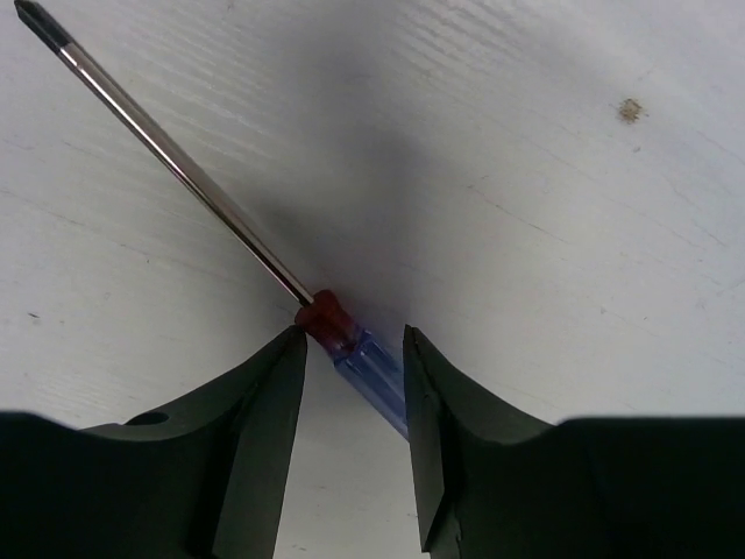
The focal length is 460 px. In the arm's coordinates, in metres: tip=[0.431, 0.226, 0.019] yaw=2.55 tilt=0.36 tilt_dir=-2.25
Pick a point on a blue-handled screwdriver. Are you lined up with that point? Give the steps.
Blue-handled screwdriver: pixel (374, 366)
Where the gripper would land: (353, 337)
Error right in the picture ≈ 0.007 m
Error up in the picture ≈ -0.010 m
Picture right, in the arm's axes = (cos(yaw), sin(yaw)) = (cos(2.55), sin(2.55)) = (-0.830, 0.558)
Picture up, in the arm's axes = (-sin(yaw), cos(yaw)) = (-0.558, -0.830)
Move = error right × picture right + error up × picture up = 0.007 × (-0.830, 0.558) + (-0.010) × (-0.558, -0.830) = (0.000, 0.012) m
Target = tip + move = (0.431, 0.226) + (0.000, 0.012) = (0.431, 0.238) m
Length of the move = √(0.000² + 0.012²) = 0.012 m
Lined up (within 0.02 m)? 0.012 < 0.02, so yes
